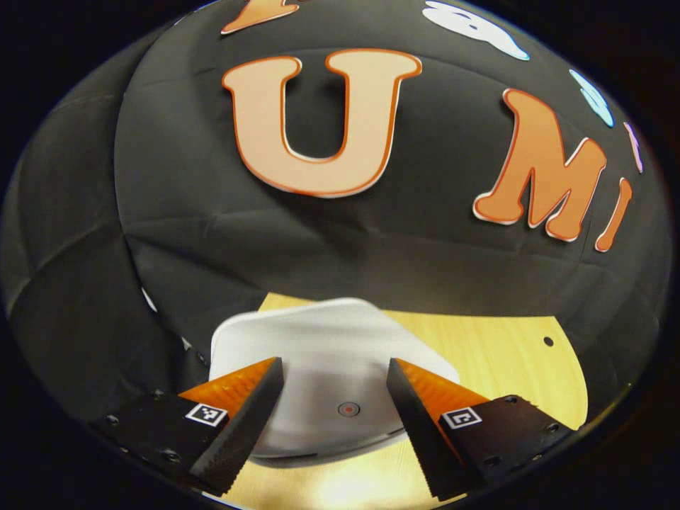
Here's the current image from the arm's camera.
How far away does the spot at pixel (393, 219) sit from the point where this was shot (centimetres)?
roughly 41.3 centimetres
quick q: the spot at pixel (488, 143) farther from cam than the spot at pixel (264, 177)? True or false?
false
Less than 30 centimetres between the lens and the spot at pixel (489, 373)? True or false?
false
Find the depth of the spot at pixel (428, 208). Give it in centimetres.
roughly 38.3 centimetres
